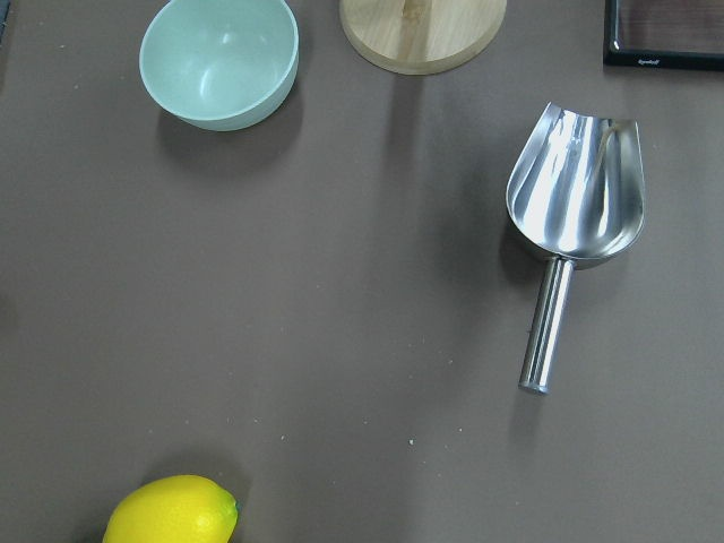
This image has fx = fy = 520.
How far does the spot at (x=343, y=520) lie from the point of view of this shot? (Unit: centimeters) 38 cm.
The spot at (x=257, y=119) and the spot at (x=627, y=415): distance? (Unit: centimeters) It's about 37 cm.
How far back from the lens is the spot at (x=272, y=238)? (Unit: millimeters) Looks like 440 mm.
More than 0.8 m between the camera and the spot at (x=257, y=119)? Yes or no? no
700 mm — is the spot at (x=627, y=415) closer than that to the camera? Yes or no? yes
